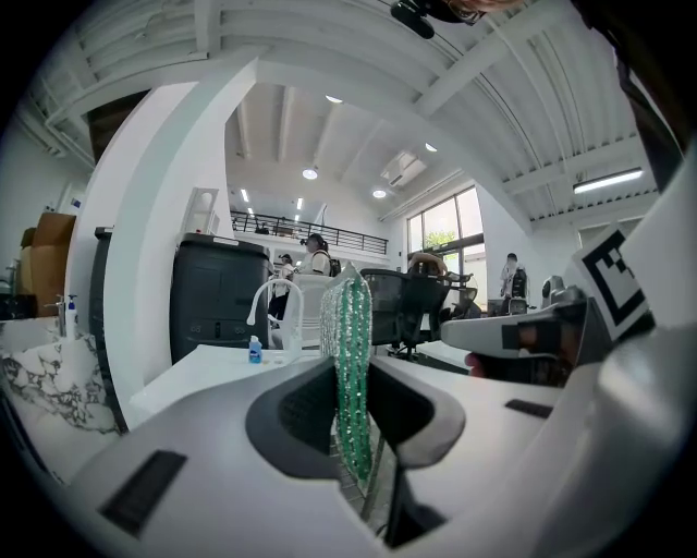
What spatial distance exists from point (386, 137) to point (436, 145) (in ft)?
12.415

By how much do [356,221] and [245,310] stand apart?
6.702 m

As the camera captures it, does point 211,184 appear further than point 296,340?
Yes

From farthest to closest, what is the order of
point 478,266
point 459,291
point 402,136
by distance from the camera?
point 478,266 > point 402,136 > point 459,291

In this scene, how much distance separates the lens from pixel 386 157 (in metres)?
4.821

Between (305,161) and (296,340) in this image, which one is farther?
(305,161)

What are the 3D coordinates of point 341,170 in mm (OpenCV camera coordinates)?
(-321, -4113, 5651)

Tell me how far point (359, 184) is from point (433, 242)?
12.681 feet

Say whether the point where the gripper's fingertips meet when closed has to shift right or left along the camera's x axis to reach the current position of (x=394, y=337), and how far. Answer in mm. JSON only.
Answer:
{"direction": "right", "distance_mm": 370}

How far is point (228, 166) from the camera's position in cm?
413.2

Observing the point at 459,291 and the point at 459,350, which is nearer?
the point at 459,350

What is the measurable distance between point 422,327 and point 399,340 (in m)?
0.327

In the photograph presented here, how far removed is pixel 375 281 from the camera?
121.9 centimetres

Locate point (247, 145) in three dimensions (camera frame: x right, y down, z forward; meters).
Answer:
(-3.289, -4.272, 3.941)

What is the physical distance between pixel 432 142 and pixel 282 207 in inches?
214.67

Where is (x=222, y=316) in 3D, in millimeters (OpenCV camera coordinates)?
(-656, 201, 715)

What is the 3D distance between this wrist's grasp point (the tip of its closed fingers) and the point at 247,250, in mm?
900

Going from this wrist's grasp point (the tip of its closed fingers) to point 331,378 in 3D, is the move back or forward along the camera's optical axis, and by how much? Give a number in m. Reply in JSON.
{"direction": "back", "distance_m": 0.029}

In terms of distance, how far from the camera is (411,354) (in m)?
1.681

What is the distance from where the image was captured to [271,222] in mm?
5499

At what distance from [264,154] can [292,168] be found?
114.2 centimetres

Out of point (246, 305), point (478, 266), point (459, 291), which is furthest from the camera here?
point (478, 266)

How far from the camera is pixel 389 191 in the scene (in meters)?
6.501

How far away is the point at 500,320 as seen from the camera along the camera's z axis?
105 mm

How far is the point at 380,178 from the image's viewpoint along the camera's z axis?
586.5cm

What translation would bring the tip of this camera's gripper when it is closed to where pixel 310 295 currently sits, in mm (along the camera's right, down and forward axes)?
(-268, 69, 969)

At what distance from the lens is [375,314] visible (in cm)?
130.2
